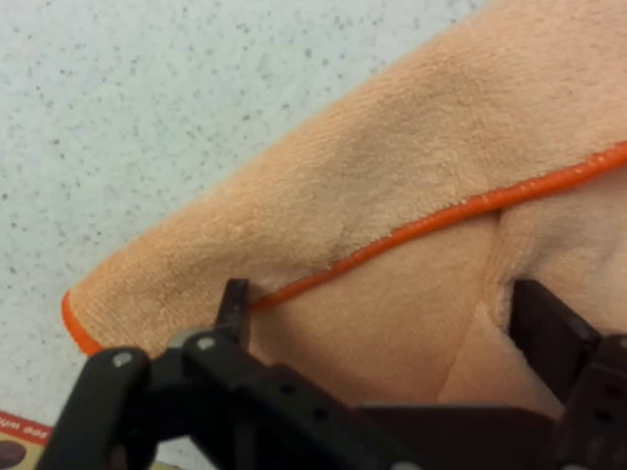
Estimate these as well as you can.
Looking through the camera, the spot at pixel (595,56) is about 14.0 cm away.
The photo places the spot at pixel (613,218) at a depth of 15.2 cm.
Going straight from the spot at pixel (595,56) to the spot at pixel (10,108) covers 18.8 cm.
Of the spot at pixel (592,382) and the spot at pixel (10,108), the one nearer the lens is the spot at pixel (592,382).
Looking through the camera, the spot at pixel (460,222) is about 15.8 cm away.
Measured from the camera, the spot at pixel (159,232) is 15.7 cm away.
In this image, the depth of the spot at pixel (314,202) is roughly 15.1 cm.
